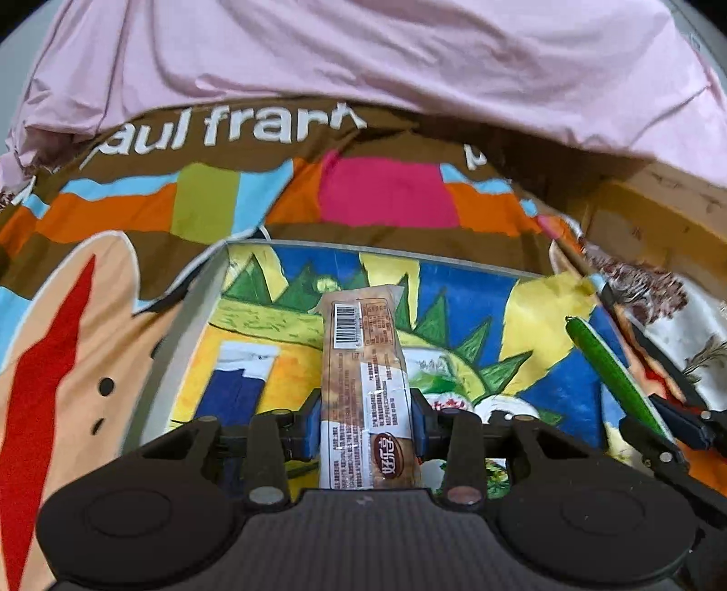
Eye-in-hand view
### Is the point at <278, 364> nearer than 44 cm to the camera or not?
Yes.

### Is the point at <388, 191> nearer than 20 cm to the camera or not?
No.

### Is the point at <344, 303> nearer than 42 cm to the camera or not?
Yes.

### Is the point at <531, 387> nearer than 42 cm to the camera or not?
Yes.

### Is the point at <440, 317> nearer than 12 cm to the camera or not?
No.

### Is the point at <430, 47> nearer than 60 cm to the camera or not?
Yes.

